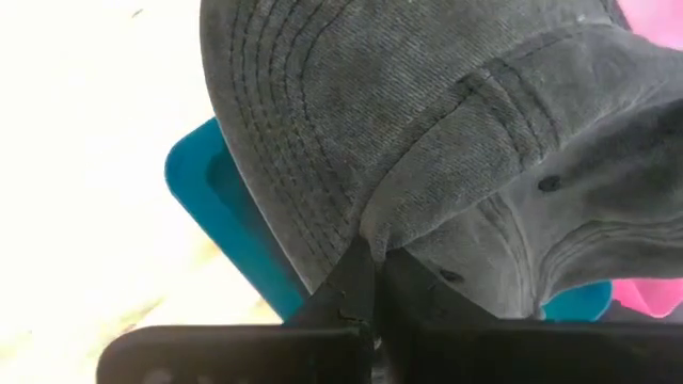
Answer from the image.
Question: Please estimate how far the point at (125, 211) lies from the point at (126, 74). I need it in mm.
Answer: 89

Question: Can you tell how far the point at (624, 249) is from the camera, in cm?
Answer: 14.3

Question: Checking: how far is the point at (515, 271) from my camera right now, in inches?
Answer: 5.1

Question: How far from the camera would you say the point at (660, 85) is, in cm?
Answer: 10.1

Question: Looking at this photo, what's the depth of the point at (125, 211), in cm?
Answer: 22.1

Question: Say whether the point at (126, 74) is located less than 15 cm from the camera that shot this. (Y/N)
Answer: N.

